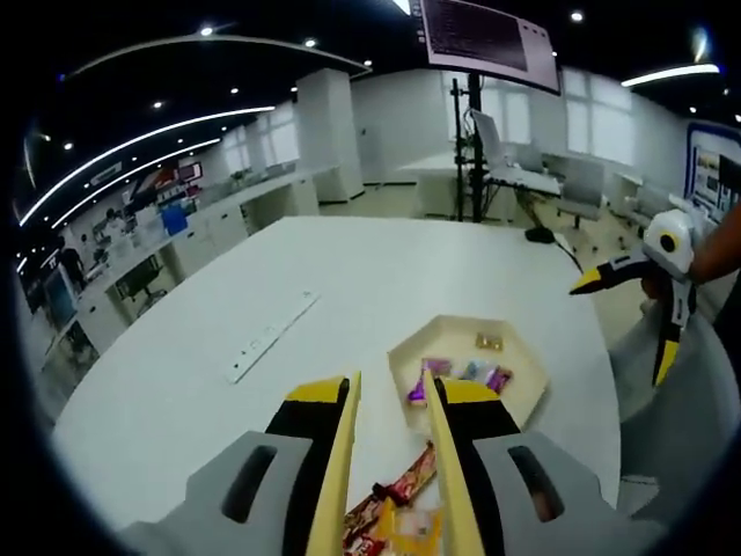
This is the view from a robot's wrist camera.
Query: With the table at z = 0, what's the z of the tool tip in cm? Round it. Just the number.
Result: 19
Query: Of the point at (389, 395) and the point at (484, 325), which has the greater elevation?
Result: point at (484, 325)
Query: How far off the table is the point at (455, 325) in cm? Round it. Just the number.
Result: 2
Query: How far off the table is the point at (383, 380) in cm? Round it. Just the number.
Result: 0
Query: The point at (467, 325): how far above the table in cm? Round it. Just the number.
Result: 2
